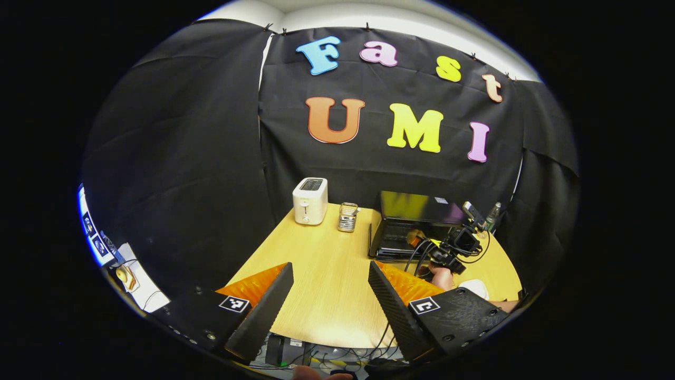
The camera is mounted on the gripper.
<question>Tell me: the oven at (416,211) or the small metal holder at (348,217), which is nearer the camera? Return JSON.</question>
<answer>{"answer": "oven"}</answer>
<question>Tell me: the table at (321,274) or the toaster at (310,200), which is nearer the camera? Return JSON.</question>
<answer>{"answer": "table"}</answer>
<question>Tell me: the spot at pixel (416,147) or the spot at pixel (446,215), which is nearer the camera? Return JSON.</question>
<answer>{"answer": "spot at pixel (446,215)"}</answer>
<question>Tell me: the spot at pixel (253,209) or the spot at pixel (254,92), which is nearer the camera? Return JSON.</question>
<answer>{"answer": "spot at pixel (254,92)"}</answer>
<question>Tell me: the spot at pixel (326,253) or the spot at pixel (341,181), which is nearer the camera? Return JSON.</question>
<answer>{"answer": "spot at pixel (326,253)"}</answer>
<question>Determine whether the spot at pixel (283,152) is positioned at a distance of less than 100 centimeters from the camera. Return JSON.</question>
<answer>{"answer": true}</answer>
